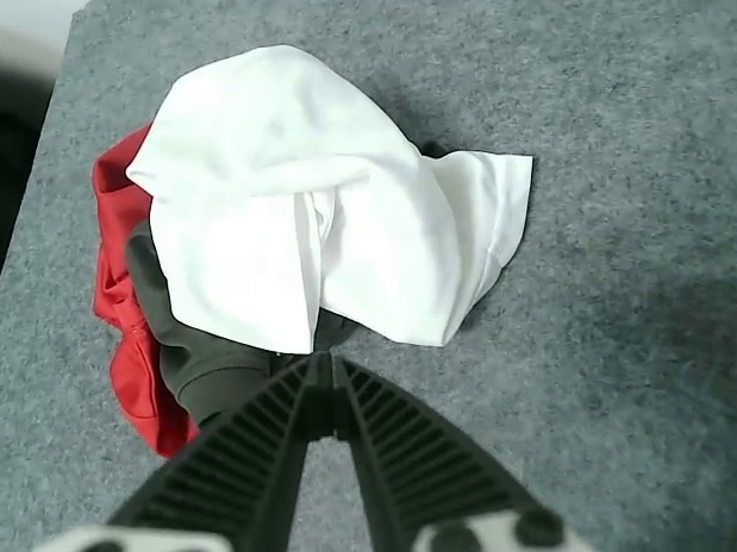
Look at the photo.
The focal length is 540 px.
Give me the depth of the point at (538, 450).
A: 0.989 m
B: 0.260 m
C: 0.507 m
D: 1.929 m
B
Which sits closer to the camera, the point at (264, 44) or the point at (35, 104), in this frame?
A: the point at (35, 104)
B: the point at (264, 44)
B
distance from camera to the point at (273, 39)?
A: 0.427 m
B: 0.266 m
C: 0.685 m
A
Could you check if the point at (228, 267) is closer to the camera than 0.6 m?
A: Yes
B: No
A
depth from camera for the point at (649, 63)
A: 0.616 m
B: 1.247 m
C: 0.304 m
C
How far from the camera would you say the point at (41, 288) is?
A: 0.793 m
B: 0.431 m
B
